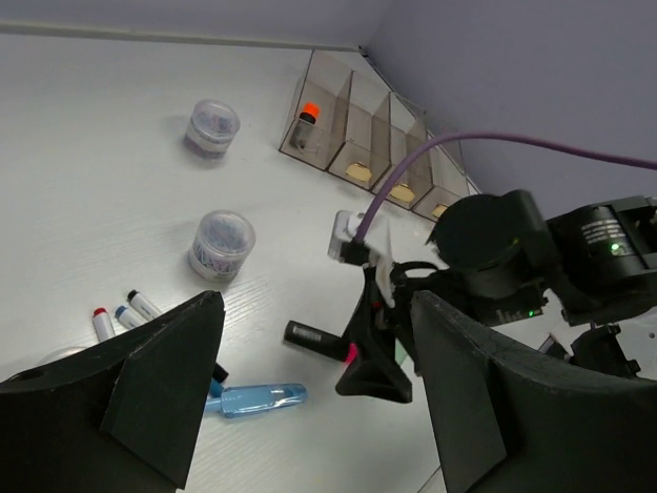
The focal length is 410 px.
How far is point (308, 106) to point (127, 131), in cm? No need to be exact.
29 centimeters

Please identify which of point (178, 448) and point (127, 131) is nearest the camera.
point (178, 448)

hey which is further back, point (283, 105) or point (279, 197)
point (283, 105)

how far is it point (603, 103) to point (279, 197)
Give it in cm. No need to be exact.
58 centimeters

